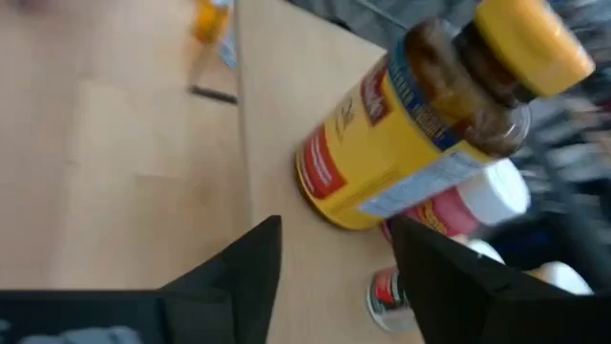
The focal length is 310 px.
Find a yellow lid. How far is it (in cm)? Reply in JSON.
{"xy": [535, 38], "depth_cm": 10.0}
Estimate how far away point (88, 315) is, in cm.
3.6
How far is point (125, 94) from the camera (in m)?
0.32
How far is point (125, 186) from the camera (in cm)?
27.8
